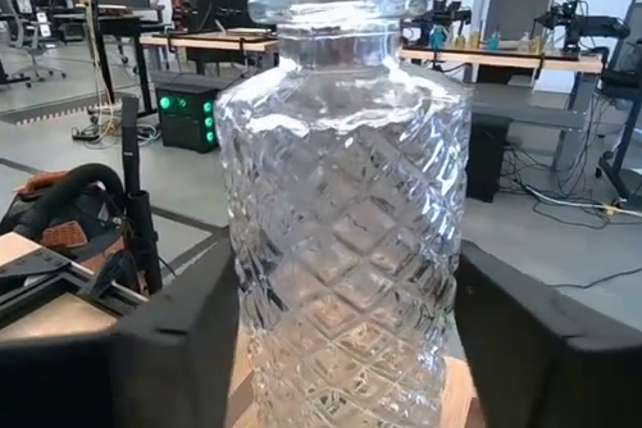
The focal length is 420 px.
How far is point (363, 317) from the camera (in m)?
0.082
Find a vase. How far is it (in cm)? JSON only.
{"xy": [342, 127], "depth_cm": 6.9}
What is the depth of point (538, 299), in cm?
7.0
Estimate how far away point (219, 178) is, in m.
2.917
